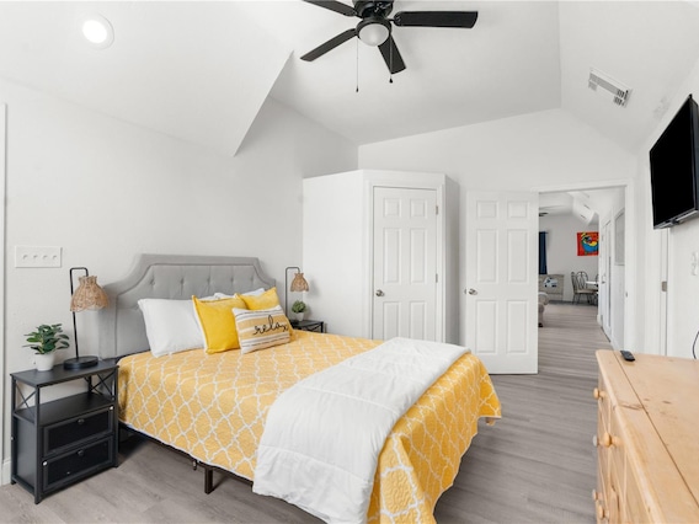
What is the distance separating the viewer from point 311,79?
361cm

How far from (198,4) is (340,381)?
2.54 m

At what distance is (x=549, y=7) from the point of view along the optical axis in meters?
2.60

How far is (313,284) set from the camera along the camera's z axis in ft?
14.3

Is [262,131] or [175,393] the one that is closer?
[175,393]

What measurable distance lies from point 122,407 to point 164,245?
4.00 ft

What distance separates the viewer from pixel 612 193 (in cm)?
597

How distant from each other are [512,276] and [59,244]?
425 centimetres

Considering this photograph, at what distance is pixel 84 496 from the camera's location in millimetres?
1982

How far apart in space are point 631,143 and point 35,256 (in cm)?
502

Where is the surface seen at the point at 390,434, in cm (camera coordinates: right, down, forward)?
(16, 68, 148)

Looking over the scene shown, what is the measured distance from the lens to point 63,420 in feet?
6.60

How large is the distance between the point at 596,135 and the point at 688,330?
8.81 feet

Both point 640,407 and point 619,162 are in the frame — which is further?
point 619,162

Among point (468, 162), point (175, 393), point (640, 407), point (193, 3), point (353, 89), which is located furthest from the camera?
point (468, 162)

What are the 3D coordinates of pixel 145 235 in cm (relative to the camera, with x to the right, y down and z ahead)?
(-155, -20, 284)

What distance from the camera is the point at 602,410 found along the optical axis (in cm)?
162

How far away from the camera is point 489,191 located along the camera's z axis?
435 cm

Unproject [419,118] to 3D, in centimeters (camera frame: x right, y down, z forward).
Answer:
(82, -170, 449)

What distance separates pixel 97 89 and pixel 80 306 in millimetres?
1422

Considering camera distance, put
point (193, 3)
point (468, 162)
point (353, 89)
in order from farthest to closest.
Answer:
point (468, 162)
point (353, 89)
point (193, 3)

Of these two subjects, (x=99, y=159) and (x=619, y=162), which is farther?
(x=619, y=162)

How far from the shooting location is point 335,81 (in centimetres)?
367
